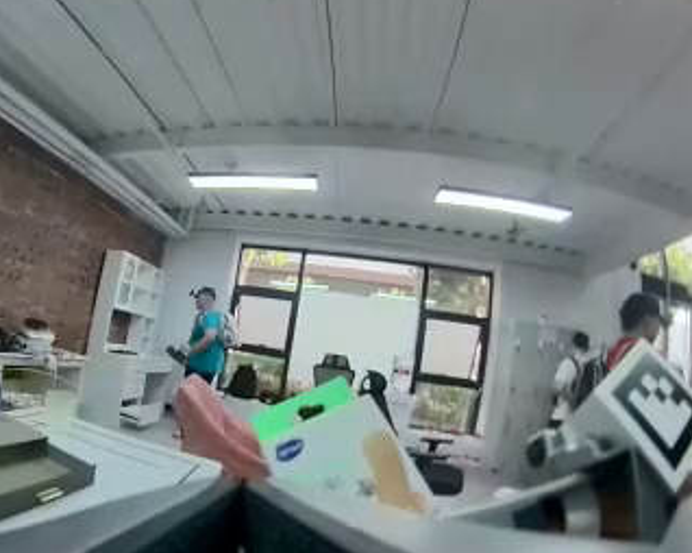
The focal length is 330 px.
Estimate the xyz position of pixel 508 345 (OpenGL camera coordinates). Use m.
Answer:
(2.146, -0.834, -4.327)

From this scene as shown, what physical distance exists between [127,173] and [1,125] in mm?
1685

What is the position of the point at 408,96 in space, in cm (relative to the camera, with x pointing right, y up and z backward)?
(49.7, 128.3, -235.7)

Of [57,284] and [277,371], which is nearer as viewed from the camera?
[57,284]

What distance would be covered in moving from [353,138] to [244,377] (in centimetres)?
327.1

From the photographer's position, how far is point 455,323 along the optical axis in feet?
15.54

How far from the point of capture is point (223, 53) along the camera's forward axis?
1.92 metres

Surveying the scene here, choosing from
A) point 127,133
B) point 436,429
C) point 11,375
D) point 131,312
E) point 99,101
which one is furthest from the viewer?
point 436,429

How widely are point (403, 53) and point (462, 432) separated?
4.37 metres

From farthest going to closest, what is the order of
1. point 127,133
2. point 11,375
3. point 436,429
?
point 436,429 → point 127,133 → point 11,375

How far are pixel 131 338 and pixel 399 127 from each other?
3798 mm

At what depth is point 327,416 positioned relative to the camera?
0.19 m

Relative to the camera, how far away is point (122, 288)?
3.10 m

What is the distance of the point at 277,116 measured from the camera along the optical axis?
260.0 centimetres

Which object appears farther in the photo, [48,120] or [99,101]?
[99,101]

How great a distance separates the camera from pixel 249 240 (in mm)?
4647

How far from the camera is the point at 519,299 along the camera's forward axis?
4.68 m

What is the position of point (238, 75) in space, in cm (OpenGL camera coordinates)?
(-67.7, 147.9, -212.8)

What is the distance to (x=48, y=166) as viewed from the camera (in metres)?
2.16

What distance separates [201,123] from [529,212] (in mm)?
2997

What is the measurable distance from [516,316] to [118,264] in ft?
16.95

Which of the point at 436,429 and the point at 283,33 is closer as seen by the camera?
the point at 283,33

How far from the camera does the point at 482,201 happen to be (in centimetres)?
292.2
